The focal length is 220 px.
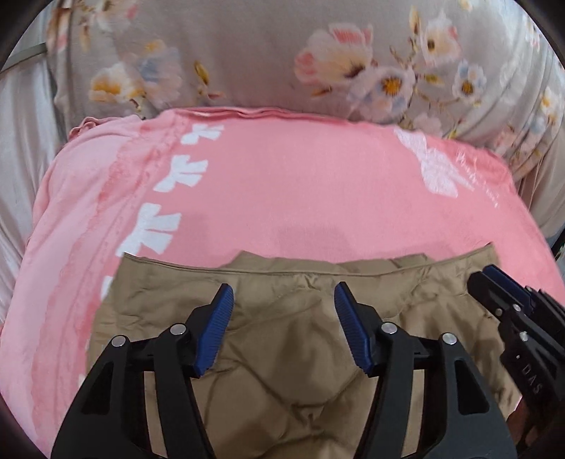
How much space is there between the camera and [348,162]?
1.378 ft

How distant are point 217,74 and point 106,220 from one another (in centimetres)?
39.9

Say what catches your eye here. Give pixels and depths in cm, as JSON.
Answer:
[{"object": "khaki garment", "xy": [290, 335], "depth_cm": 18.2}, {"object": "pink blanket", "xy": [300, 184], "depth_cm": 37.8}]

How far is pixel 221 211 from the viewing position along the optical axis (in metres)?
0.33

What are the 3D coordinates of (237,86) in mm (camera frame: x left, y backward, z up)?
(109, -435, 347)

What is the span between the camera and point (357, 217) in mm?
334

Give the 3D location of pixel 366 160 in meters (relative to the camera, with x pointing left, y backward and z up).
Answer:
(-0.183, -0.429, 0.149)

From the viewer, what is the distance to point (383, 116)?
20.88 inches

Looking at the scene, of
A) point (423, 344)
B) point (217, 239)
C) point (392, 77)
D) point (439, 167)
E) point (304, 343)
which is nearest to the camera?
point (423, 344)

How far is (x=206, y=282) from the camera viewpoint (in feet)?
0.69

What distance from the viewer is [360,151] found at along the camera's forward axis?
1.456 feet

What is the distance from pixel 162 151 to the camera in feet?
1.33

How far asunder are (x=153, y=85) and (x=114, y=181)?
27.7cm

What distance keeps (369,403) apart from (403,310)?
10.3 centimetres

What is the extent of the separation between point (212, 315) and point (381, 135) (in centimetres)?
59.9

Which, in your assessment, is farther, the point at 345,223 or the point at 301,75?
the point at 301,75

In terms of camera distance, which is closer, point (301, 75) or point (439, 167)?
point (301, 75)

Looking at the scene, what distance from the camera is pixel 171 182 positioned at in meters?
0.37
